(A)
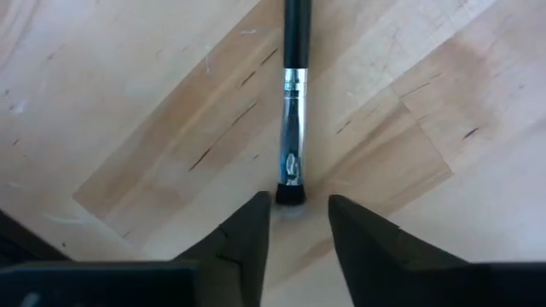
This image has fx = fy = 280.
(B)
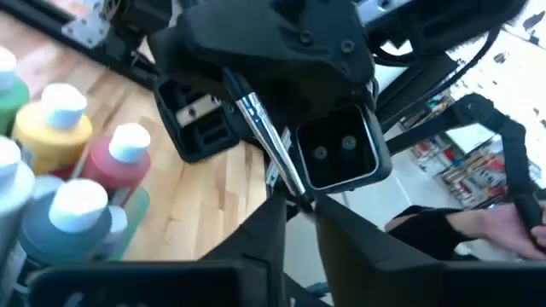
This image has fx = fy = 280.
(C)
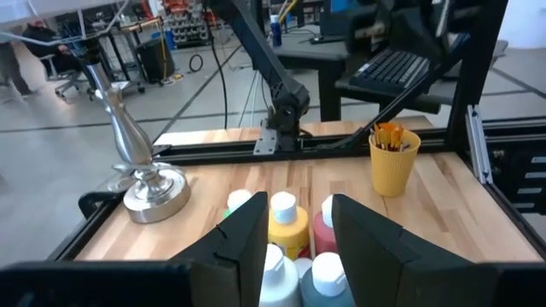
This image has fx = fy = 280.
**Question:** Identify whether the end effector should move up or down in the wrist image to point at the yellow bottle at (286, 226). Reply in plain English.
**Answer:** In the wrist camera image, pointing straight at the yellow bottle at (286, 226) requires the gripper to move down.

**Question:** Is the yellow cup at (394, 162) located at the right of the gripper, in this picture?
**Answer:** yes

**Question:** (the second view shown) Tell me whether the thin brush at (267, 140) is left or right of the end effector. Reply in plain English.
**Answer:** For alignment with the thin brush at (267, 140), the direction of travel is left.

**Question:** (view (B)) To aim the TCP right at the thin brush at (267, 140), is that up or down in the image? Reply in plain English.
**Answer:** In image space, the end effector points at the thin brush at (267, 140) after moving up.

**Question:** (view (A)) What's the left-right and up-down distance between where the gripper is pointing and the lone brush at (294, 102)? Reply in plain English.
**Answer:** Lining the jaws up with the lone brush at (294, 102) requires a translation of 0.4 centimetres left and 4.1 centimetres up.

